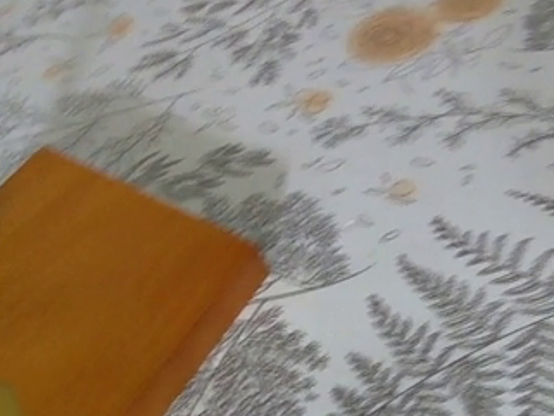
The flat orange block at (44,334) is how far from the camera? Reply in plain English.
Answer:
Relative to the camera, the flat orange block at (44,334) sits at a depth of 235 millimetres.
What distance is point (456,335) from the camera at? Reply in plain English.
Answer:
The depth at point (456,335) is 210 millimetres.
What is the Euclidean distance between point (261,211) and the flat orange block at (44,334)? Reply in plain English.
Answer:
Between point (261,211) and the flat orange block at (44,334), the distance is 87 millimetres.
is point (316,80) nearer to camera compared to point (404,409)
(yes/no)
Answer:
no
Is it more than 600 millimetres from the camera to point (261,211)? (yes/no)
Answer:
no
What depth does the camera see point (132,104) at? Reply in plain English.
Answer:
The camera sees point (132,104) at a depth of 329 millimetres.
